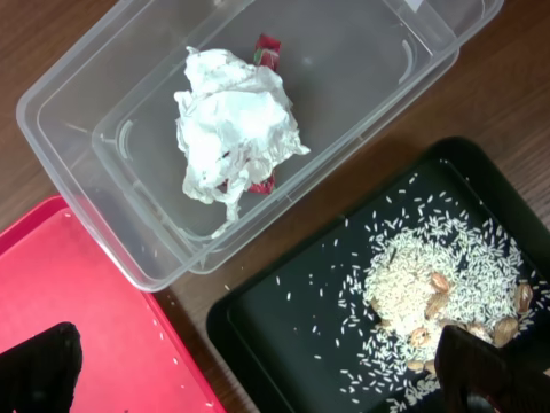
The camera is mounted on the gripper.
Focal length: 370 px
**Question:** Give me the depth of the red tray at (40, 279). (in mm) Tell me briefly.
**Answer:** 386 mm from the camera.

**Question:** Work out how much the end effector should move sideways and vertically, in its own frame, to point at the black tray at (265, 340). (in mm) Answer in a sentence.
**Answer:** It's 6 mm to the right and 190 mm down in the gripper's frame.

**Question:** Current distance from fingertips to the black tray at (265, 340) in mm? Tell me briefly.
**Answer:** Around 271 mm to the black tray at (265, 340).

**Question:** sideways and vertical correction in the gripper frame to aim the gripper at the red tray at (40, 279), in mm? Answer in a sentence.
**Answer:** Move the gripper 229 mm to the left and 160 mm down.

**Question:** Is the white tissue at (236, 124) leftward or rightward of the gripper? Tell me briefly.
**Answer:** Going by the photo, left.

